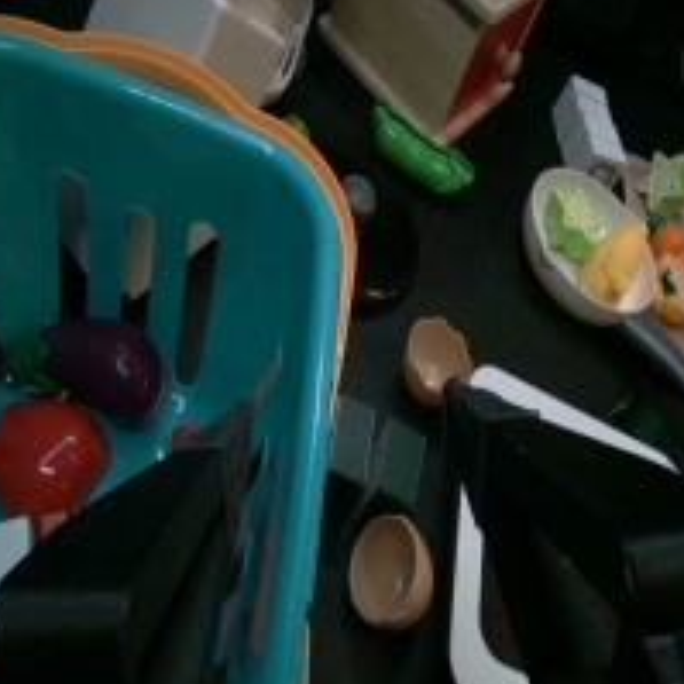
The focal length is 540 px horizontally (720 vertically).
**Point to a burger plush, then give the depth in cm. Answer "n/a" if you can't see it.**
n/a

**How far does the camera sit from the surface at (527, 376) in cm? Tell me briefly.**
The surface at (527, 376) sits 40.2cm from the camera.

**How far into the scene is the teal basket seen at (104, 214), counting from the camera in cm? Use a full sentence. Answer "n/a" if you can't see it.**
Looking through the camera, the teal basket seen at (104, 214) is about 25.2cm away.

